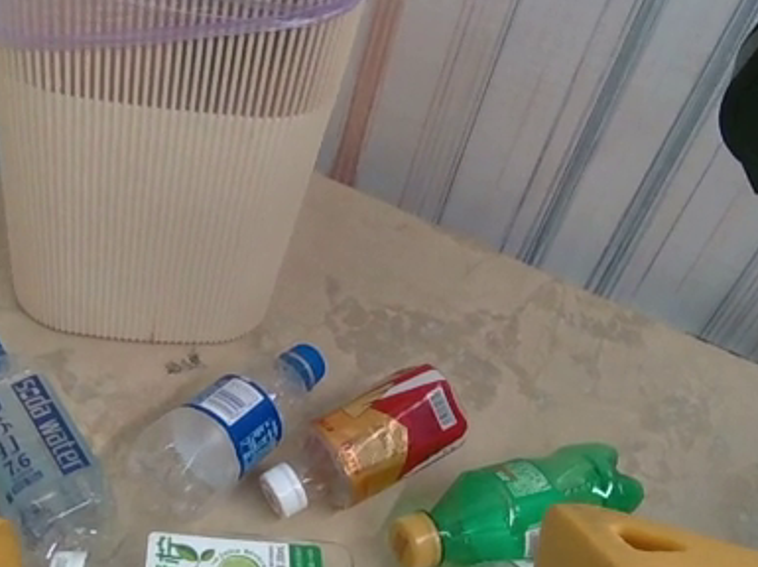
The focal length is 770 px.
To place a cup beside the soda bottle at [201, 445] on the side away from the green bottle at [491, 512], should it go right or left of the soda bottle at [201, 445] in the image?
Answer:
Left.
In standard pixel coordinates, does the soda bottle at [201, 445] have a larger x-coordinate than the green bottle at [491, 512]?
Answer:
No.
